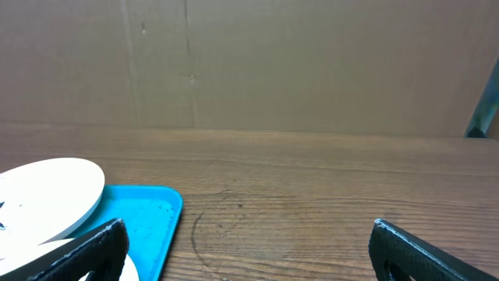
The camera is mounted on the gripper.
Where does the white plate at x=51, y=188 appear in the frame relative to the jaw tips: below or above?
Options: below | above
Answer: above
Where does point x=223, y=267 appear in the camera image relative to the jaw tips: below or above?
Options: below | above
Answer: below
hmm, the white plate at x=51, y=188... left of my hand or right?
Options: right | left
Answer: left
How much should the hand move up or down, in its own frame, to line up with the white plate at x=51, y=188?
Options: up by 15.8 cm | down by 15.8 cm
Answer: down by 15.8 cm
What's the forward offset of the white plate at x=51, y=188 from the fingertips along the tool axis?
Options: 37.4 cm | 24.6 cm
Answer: 24.6 cm
